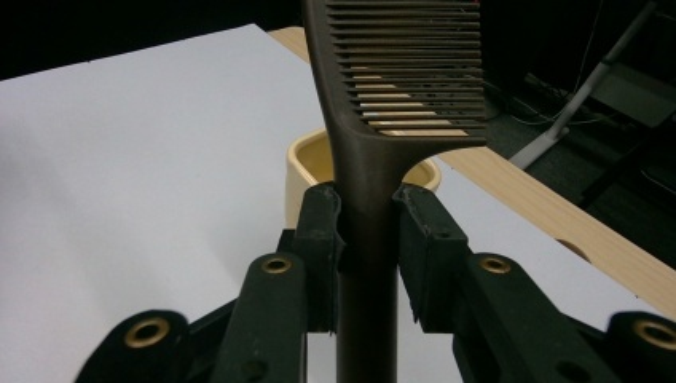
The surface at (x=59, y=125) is 0 mm above the table.
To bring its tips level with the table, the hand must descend 173 mm.
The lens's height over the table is 261 mm.
